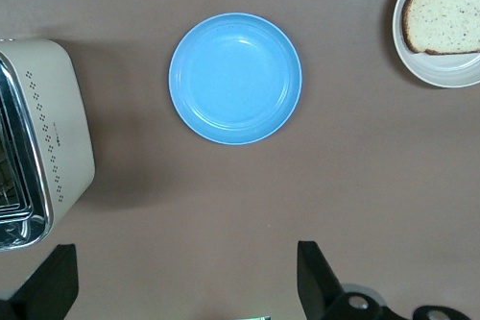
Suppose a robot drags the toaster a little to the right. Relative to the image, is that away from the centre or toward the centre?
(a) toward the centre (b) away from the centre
a
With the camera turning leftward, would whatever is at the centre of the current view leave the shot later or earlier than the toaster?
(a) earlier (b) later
a
